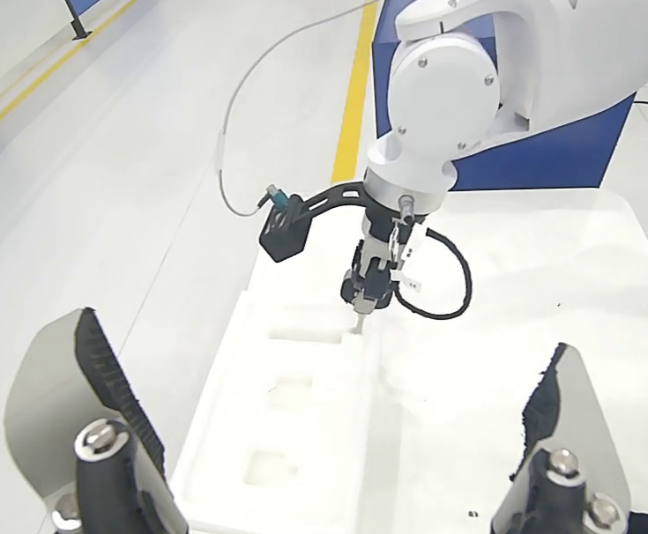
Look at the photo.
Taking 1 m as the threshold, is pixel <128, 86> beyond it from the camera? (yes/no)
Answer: Yes.
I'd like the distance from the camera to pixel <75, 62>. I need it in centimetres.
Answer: 348.0 cm.
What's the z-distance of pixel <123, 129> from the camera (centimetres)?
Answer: 249.6 cm.
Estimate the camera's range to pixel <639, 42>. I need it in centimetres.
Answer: 26.7 cm.
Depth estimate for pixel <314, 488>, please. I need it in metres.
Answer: 0.387 m.
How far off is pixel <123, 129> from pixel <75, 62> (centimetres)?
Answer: 152.7 cm.
